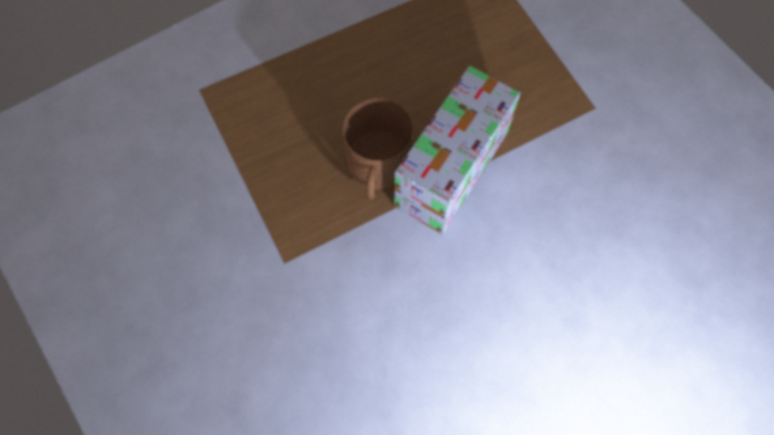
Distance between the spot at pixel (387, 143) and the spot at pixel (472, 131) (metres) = 0.166
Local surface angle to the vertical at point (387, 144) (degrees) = 90
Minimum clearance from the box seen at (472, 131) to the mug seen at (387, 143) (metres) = 0.011
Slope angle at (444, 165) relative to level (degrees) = 0
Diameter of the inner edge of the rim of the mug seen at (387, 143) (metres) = 0.092
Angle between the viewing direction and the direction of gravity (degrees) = 20
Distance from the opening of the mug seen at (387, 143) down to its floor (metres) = 0.091
